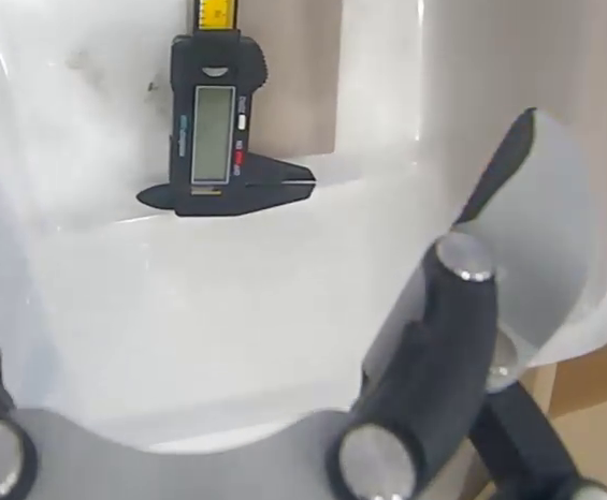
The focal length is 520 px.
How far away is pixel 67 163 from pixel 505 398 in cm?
16.6

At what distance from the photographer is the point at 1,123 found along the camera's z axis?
0.574 ft

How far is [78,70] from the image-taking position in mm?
173

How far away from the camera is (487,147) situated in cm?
19.8

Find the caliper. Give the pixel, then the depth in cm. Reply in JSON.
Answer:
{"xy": [210, 108], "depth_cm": 18.0}

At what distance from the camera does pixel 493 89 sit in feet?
0.604

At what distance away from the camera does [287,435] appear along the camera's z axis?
2.69 inches

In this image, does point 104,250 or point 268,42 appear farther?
point 104,250

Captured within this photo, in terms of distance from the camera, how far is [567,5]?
0.468 ft

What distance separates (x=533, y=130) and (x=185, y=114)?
0.117 metres

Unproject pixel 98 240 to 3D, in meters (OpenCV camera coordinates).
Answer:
(-0.087, -0.002, 0.216)

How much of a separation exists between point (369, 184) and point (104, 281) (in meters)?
0.126

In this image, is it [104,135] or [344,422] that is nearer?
[344,422]

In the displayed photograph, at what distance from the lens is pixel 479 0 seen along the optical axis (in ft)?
0.579

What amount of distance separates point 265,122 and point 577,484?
6.15 inches

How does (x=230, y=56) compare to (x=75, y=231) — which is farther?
(x=75, y=231)

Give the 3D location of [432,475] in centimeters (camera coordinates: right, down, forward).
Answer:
(1.5, 2.7, 7.4)

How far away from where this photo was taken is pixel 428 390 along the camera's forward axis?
78 millimetres
